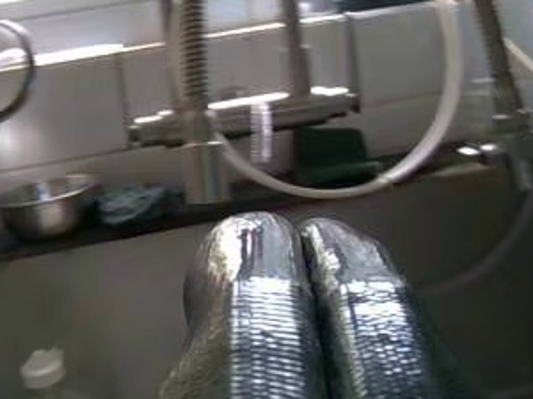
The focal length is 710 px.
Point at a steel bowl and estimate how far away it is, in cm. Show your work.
Position in the image: (41, 210)
Edge pixels: (3, 218), (93, 199)
Apparent span = √((93 − 3)² + (218 − 199)²) = 92 px
Real span ≈ 7.0 cm
Depth = focal length × real span ÷ apparent span = 710 × 7.0 ÷ 92 = 54.0 cm
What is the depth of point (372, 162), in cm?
59.1
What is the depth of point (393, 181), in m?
0.570
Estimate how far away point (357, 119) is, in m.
0.627
